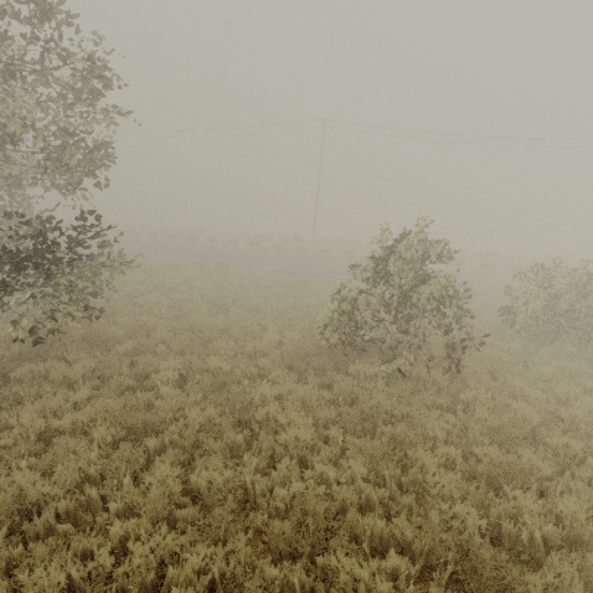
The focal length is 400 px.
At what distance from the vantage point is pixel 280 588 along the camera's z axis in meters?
4.22

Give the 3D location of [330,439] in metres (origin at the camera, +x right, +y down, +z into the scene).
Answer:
(0.63, 2.52, 7.04)

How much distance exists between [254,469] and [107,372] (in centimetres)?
457

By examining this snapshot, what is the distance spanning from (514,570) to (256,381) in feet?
20.1

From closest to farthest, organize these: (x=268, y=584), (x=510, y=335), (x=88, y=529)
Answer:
(x=268, y=584)
(x=88, y=529)
(x=510, y=335)

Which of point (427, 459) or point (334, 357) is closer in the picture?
point (427, 459)

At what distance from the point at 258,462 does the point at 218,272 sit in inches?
626

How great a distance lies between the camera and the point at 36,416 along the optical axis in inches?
250

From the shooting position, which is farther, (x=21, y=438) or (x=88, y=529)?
(x=21, y=438)

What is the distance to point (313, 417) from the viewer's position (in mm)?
7233

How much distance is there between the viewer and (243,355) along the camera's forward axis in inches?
414

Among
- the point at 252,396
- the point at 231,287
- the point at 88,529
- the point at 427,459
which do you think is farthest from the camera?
the point at 231,287

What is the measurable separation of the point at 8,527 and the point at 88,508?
0.80m

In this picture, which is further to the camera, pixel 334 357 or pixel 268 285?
pixel 268 285

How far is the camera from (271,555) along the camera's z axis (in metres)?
4.78

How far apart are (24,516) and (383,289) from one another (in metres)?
7.16

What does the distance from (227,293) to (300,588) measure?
13381 mm

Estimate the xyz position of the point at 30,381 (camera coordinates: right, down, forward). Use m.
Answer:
(-5.07, 1.63, 8.20)

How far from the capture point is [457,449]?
21.1ft

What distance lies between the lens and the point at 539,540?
15.1ft

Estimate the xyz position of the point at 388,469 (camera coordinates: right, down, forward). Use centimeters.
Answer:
(139, 255, 582)

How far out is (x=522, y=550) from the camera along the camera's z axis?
189 inches

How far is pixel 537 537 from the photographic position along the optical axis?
15.1 feet
